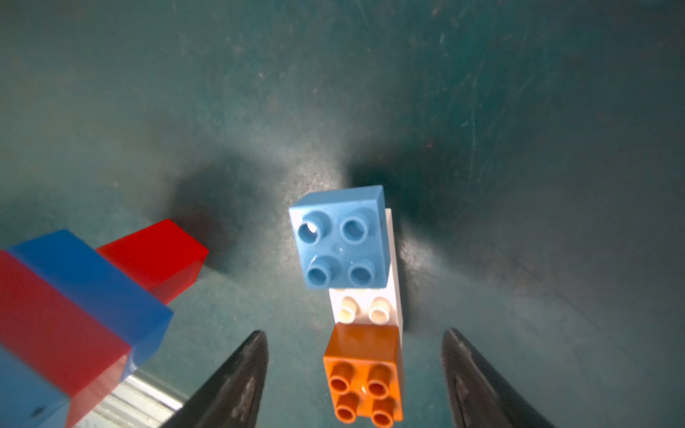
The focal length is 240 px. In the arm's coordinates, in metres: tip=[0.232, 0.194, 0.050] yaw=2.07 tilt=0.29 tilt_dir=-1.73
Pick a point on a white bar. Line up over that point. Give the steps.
White bar: at (366, 309)
Where the gripper would land: (354, 319)
Error right in the image ≈ 0.004 m
Error up in the image ≈ 0.003 m
Image right, in the arm's axes = (cos(yaw), sin(yaw)) = (cos(2.07), sin(2.07)) = (-0.479, 0.878)
Image up, in the arm's axes = (-sin(yaw), cos(yaw)) = (-0.878, -0.479)
Move = error right × image right + error up × image up = 0.004 × (-0.479, 0.878) + 0.003 × (-0.878, -0.479) = (-0.005, 0.002) m
New position = tip + move = (0.232, 0.194) + (-0.005, 0.002) = (0.227, 0.196) m
Distance to move = √((-0.005)² + 0.002²) = 0.005 m
Already lined up (within 0.02 m)? 0.005 < 0.02, so yes
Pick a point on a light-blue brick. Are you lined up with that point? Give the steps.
Light-blue brick: at (343, 237)
Where the gripper would land: (354, 319)
Error right in the image ≈ -0.002 m
Error up in the image ≈ 0.043 m
Image right, in the arm's axes = (cos(yaw), sin(yaw)) = (cos(2.07), sin(2.07)) = (-0.479, 0.878)
Image up, in the arm's axes = (-sin(yaw), cos(yaw)) = (-0.878, -0.479)
Move = error right × image right + error up × image up = -0.002 × (-0.479, 0.878) + 0.043 × (-0.878, -0.479) = (-0.037, -0.022) m
New position = tip + move = (0.232, 0.194) + (-0.037, -0.022) = (0.195, 0.172) m
Distance to move = √((-0.037)² + (-0.022)²) = 0.043 m
Lined up (within 0.02 m)? 0.043 ≥ 0.02, so no
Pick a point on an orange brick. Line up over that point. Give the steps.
Orange brick: at (365, 373)
Where the gripper would land: (354, 319)
Error right in the image ≈ 0.008 m
Error up in the image ≈ -0.013 m
Image right, in the arm's axes = (cos(yaw), sin(yaw)) = (cos(2.07), sin(2.07)) = (-0.479, 0.878)
Image up, in the arm's axes = (-sin(yaw), cos(yaw)) = (-0.878, -0.479)
Move = error right × image right + error up × image up = 0.008 × (-0.479, 0.878) + (-0.013) × (-0.878, -0.479) = (0.008, 0.013) m
New position = tip + move = (0.232, 0.194) + (0.008, 0.013) = (0.240, 0.207) m
Distance to move = √(0.008² + 0.013²) = 0.015 m
Already lined up (within 0.02 m)? 0.015 < 0.02, so yes
